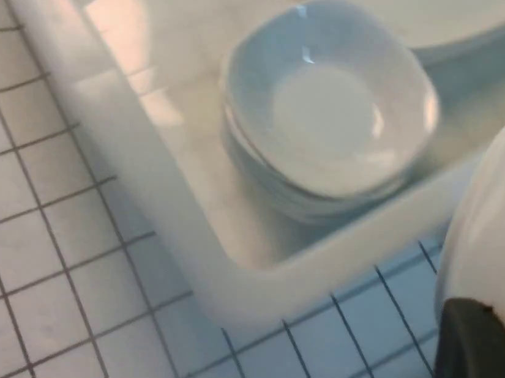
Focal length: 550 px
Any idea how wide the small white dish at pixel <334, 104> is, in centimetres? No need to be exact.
14 centimetres
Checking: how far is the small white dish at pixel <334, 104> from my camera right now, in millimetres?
377 millimetres
